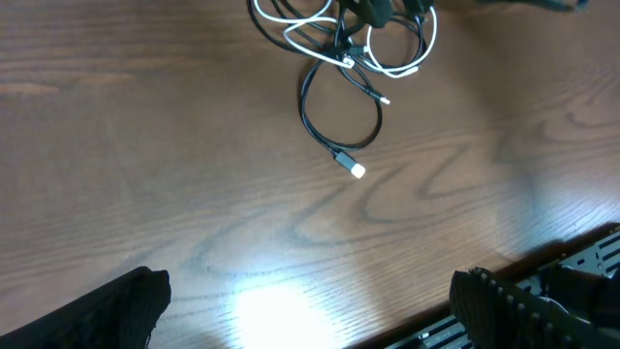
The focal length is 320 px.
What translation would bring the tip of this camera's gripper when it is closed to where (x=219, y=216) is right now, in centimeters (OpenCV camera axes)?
(-10.5, 1.4, 26.4)

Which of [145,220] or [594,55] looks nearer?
[145,220]

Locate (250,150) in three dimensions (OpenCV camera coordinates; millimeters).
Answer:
(-73, -28, 373)

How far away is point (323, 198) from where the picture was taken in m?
0.394

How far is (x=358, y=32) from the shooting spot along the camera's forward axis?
422 mm

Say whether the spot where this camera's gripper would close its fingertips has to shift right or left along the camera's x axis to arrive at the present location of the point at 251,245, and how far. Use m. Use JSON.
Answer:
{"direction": "left", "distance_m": 0.070}

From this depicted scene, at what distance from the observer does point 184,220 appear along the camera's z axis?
349 millimetres

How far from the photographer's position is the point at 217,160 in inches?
14.24

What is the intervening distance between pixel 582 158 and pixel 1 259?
79.3 centimetres

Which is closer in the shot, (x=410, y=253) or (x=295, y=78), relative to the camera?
(x=295, y=78)

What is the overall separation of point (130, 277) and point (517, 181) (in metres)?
0.541

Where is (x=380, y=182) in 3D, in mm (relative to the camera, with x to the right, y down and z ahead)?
(89, 10, 417)

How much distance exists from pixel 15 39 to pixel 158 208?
21.8 cm

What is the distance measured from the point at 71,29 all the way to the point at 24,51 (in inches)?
1.90

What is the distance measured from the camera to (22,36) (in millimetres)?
316

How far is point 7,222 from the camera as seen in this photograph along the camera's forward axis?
11.98 inches

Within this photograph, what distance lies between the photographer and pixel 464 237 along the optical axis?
44.9 centimetres

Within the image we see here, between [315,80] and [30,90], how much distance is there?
30.3 centimetres

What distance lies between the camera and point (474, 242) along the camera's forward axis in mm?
453

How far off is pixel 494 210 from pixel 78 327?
1.687ft

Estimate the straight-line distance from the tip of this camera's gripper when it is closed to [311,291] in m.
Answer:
0.309

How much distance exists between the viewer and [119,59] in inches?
13.34

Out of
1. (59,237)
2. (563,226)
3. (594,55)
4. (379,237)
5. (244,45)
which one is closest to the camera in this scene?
(59,237)

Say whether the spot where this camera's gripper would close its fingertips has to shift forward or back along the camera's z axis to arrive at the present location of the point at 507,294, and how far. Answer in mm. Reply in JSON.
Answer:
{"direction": "back", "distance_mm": 18}

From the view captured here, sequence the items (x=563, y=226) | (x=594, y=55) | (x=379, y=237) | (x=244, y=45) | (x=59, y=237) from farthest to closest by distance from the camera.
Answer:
(x=594, y=55)
(x=563, y=226)
(x=379, y=237)
(x=244, y=45)
(x=59, y=237)

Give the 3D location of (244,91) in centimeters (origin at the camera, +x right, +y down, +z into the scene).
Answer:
(-8.1, -9.9, 37.4)

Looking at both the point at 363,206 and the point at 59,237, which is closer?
the point at 59,237
